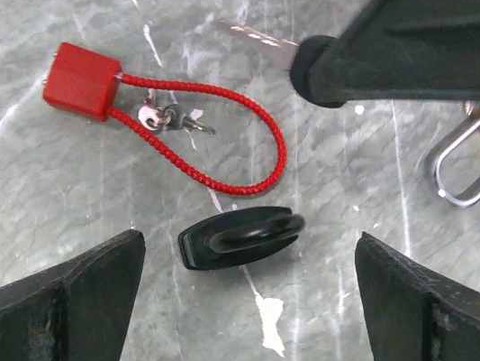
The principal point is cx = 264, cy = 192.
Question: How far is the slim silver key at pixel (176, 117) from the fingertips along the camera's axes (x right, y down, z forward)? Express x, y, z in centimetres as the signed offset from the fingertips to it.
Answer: (-4.6, -6.2, 8.1)

